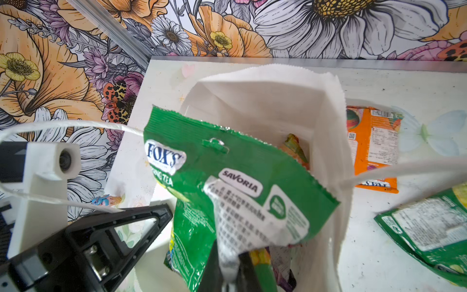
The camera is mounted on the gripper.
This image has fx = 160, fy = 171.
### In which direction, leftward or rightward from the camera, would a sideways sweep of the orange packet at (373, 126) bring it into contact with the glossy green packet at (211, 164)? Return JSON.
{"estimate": "leftward"}

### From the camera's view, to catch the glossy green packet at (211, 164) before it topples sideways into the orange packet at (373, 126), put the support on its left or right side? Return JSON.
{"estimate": "right"}

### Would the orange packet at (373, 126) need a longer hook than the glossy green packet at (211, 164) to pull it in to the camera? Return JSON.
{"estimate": "yes"}

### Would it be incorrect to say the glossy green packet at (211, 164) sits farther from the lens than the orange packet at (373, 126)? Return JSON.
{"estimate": "yes"}

